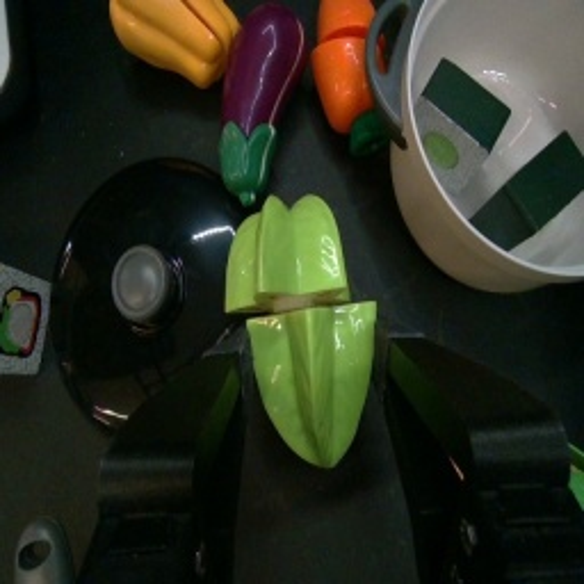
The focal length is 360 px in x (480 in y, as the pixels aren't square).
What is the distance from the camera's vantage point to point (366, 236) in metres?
0.187

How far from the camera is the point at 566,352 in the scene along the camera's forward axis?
6.99 inches

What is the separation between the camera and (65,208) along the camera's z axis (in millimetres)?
185

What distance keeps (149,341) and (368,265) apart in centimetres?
11.0

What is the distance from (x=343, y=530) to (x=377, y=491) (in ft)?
0.067

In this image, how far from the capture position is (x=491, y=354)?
17.8cm

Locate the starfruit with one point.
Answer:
[299,343]

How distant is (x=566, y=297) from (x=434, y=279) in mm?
68

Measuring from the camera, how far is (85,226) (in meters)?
0.175

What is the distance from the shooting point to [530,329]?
180 mm

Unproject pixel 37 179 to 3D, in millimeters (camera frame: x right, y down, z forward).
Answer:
(-136, -44, 188)

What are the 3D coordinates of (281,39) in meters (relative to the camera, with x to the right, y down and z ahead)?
(-0.006, -0.089, 0.168)

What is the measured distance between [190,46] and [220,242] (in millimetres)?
75

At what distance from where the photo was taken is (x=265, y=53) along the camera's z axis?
0.547ft

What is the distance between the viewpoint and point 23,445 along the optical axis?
6.53 inches
